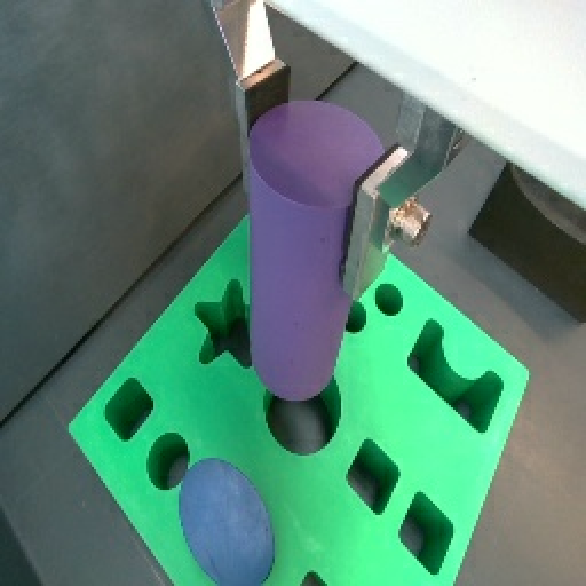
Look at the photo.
<question>distance from camera to point (527, 33)? Tell me briefly.</question>
<answer>The distance from the camera to point (527, 33) is 6.0 centimeters.</answer>
<question>What distance is point (474, 298) from the camera at? Tell me briefly.</question>
<answer>Point (474, 298) is at a depth of 33.6 centimeters.</answer>
<question>So how much further back is point (582, 271) than point (92, 543), then? Tell me briefly.</question>
<answer>The distance from the camera to point (582, 271) exceeds that to point (92, 543) by 5.3 centimeters.</answer>
